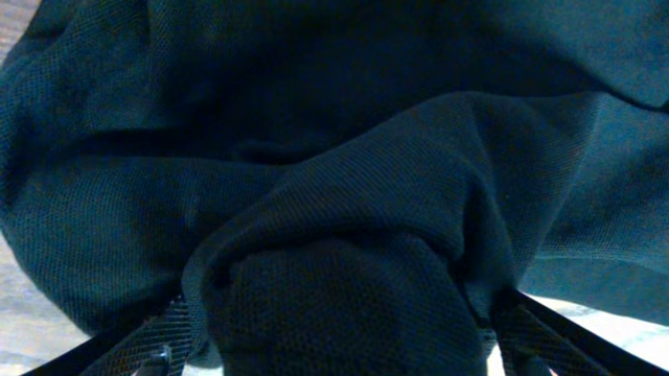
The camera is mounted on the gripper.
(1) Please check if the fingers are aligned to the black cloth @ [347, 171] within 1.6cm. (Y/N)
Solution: N
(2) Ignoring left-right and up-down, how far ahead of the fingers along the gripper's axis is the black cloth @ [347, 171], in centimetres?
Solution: 0.6cm
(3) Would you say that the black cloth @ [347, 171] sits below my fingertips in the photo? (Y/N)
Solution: N
